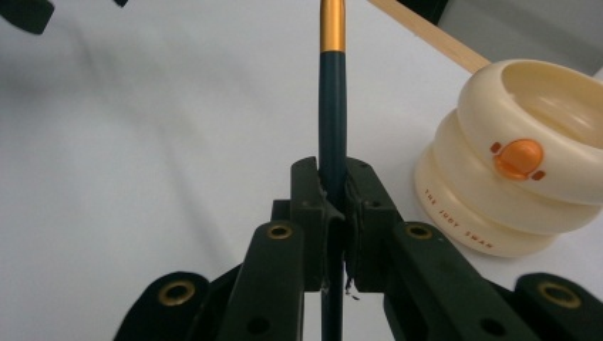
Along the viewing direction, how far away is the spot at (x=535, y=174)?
149 millimeters

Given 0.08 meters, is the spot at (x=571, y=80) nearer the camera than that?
No

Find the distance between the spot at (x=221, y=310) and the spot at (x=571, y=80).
243 millimeters

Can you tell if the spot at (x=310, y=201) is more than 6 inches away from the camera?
No

